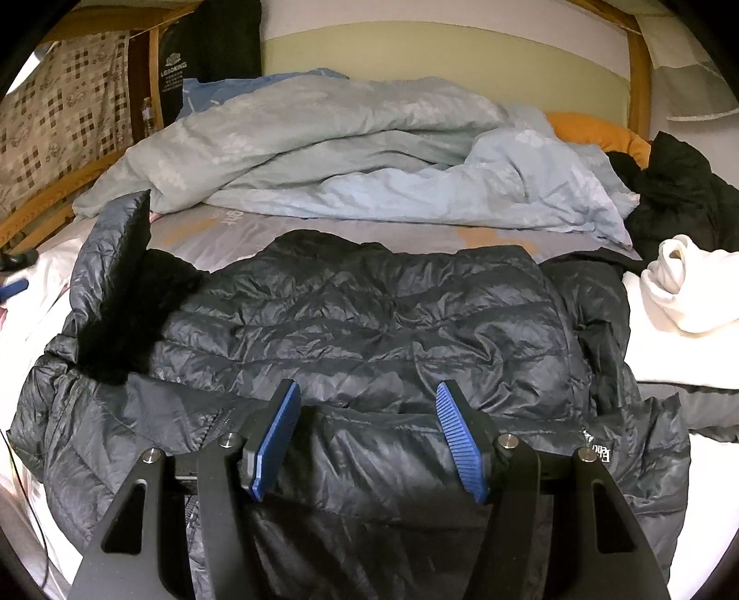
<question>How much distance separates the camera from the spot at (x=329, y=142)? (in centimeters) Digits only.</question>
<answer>52.3</answer>
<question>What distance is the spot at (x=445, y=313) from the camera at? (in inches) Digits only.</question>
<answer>8.2</answer>
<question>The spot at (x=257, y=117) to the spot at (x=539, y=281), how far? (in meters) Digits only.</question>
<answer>0.674</answer>
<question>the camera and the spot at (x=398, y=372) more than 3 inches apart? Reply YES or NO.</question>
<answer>YES</answer>
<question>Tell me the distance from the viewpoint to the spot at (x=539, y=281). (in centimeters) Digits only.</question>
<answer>20.5</answer>
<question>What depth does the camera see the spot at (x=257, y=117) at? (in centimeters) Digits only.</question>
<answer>52.1</answer>
